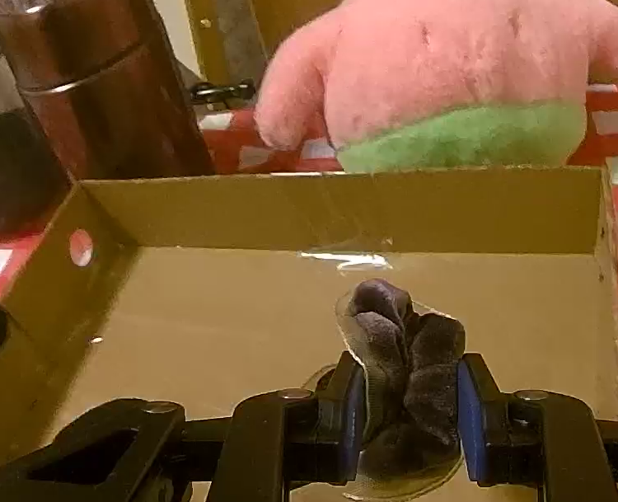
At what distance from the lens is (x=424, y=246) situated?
0.352 metres

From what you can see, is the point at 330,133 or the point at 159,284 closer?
the point at 330,133

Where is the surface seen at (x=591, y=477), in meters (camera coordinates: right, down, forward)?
(0.034, 0.028, 0.066)

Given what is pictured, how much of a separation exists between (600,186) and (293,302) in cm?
18.3

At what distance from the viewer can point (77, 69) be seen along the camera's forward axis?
0.357 m

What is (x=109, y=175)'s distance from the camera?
0.411 metres

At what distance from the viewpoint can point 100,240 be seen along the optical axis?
0.414 metres

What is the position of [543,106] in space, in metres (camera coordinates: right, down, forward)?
(0.126, -0.079, 0.311)

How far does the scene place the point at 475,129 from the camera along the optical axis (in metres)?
0.309

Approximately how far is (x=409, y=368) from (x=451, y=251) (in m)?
0.223

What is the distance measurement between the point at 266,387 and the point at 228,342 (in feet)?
0.134

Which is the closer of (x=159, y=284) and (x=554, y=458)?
(x=554, y=458)

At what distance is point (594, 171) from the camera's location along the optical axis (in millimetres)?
282

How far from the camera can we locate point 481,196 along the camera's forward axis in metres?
0.315

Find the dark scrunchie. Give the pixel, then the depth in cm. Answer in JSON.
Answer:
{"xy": [405, 352], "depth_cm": 14.1}

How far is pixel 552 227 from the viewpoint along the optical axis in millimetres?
316

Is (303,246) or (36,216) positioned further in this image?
(36,216)

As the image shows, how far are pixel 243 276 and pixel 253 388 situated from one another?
0.082 metres
